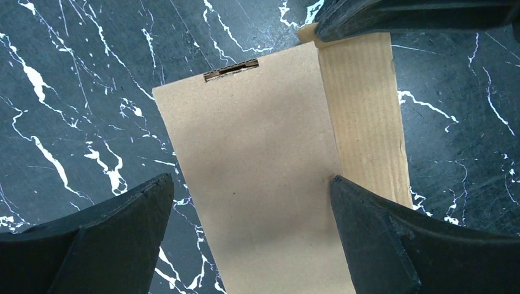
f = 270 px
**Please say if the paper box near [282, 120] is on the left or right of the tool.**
Right

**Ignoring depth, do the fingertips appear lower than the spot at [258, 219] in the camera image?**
No

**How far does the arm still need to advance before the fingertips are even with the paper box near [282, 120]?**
21 millimeters

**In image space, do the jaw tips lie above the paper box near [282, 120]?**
No

